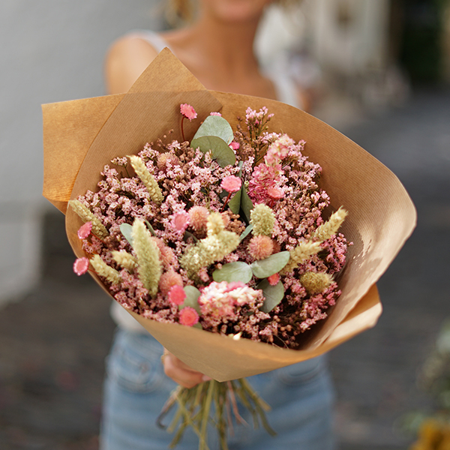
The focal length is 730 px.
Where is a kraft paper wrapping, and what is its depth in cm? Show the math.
Pixel: (325, 148)
Edge pixels: (43, 106), (376, 280)
Size in the image = sqrt((376 - 43)^2 + (280 - 106)^2) = 376 px
True size ≈ 41.3 cm
Depth = focal length * true size / size in the image = 730 * 41.3 / 376 = 80.2 cm
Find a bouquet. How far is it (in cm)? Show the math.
Pixel: (224, 224)
Edge pixels: (44, 113), (377, 317)
Size in the image = sqrt((377 - 44)^2 + (317 - 113)^2) = 391 px
True size ≈ 41.7 cm
Depth = focal length * true size / size in the image = 730 * 41.7 / 391 = 77.9 cm
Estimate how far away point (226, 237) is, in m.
0.72
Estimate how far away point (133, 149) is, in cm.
82.8
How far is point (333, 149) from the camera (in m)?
0.83
